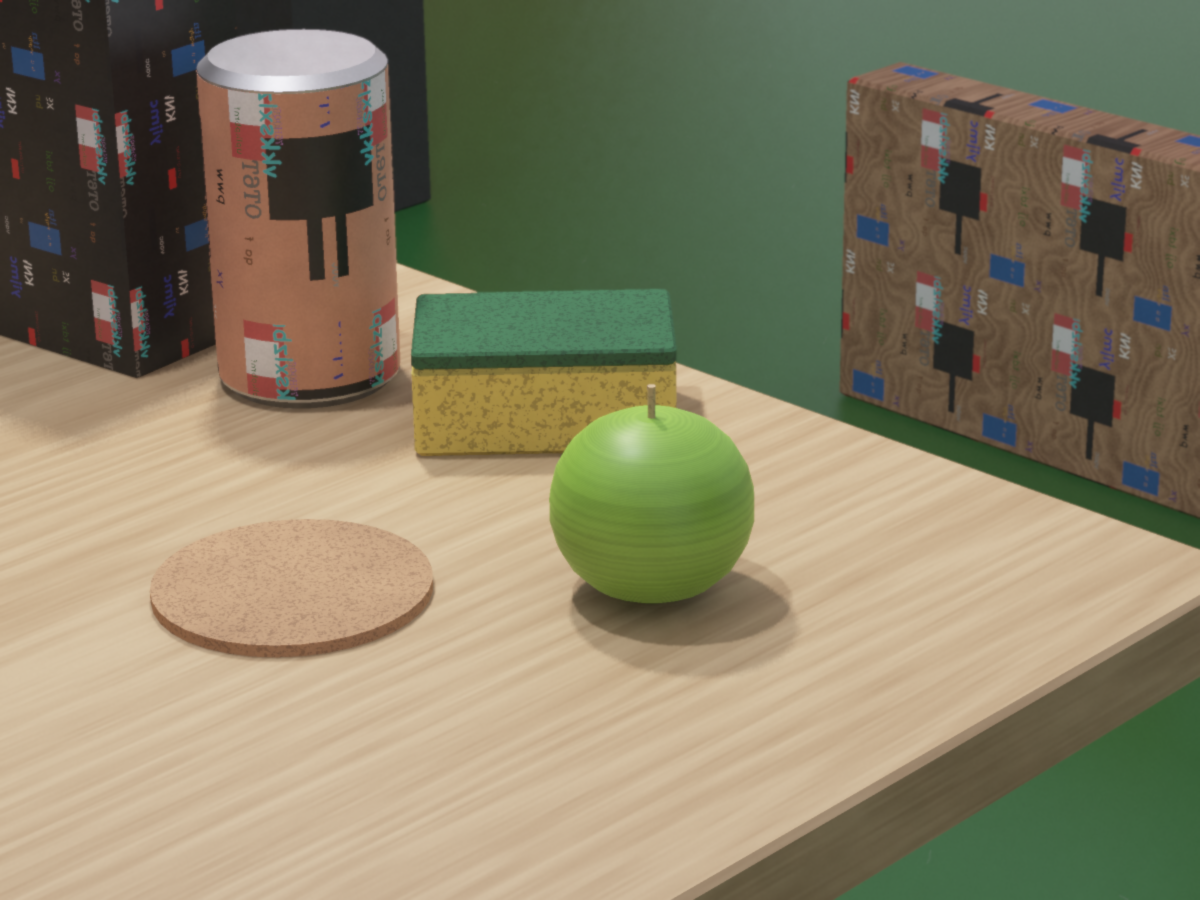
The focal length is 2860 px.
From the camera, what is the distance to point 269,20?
9.796ft

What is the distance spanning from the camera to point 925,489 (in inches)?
37.31

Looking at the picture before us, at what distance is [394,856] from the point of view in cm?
74.4

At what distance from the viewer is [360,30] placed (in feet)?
9.938

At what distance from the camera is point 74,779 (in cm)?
78.2

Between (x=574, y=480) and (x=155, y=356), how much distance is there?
253 mm

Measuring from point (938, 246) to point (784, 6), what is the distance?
57.18 inches

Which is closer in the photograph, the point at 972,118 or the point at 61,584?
the point at 61,584

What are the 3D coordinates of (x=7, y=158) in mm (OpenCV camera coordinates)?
(-217, -107, 1046)

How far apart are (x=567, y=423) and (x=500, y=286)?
196.8 centimetres

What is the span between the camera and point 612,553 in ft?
2.776

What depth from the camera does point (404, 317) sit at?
3.597 ft

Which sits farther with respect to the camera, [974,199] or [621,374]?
[974,199]

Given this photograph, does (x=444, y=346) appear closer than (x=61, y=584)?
No

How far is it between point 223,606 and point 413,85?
2284 mm

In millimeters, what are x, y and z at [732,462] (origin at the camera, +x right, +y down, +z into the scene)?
(40, 4, 856)

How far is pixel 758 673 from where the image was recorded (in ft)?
2.732

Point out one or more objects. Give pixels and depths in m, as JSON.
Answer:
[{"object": "coaster", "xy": [291, 588], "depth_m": 0.877}, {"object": "sponge", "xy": [534, 366], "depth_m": 0.963}]
